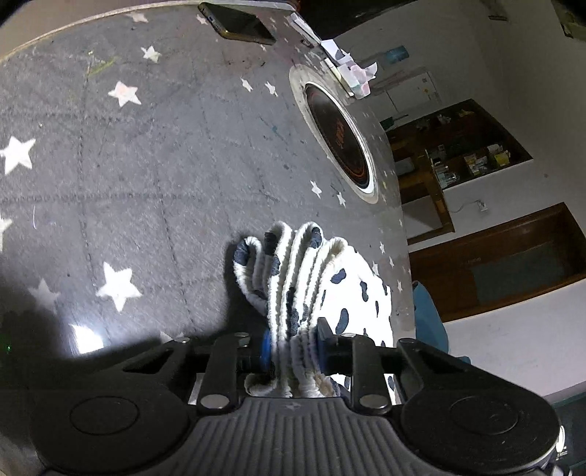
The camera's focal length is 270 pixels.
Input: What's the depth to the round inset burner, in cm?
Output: 48.2 cm
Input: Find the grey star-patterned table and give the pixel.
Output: 146,175
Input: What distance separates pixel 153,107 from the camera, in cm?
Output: 15.5 cm
